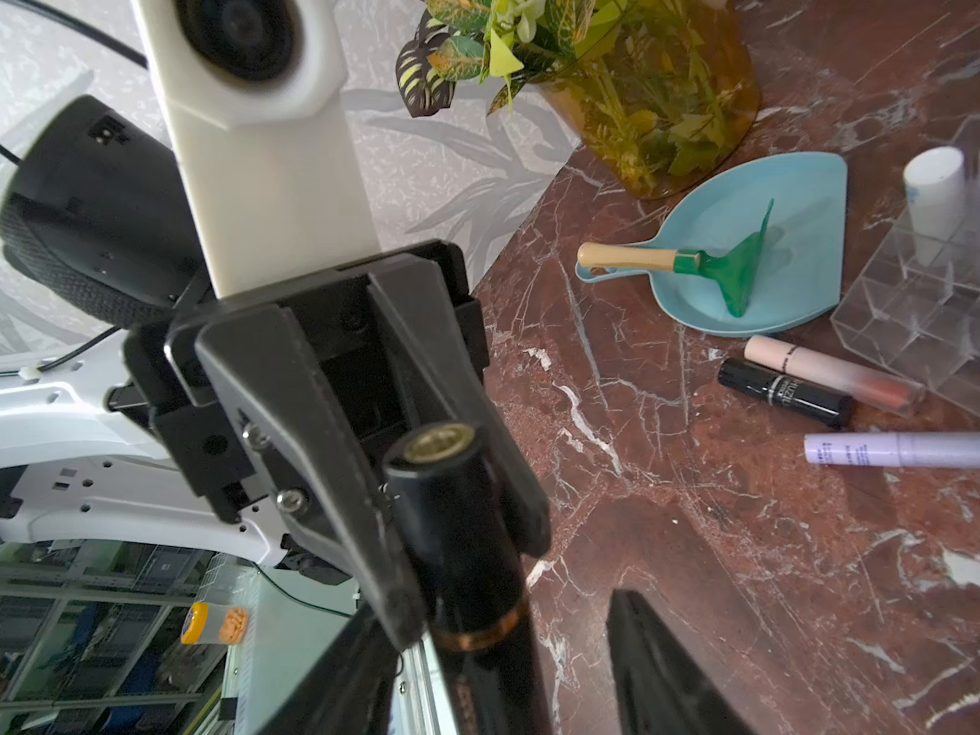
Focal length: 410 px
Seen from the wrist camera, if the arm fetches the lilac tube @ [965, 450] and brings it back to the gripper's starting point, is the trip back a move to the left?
yes

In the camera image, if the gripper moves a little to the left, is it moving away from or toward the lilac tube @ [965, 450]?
away from

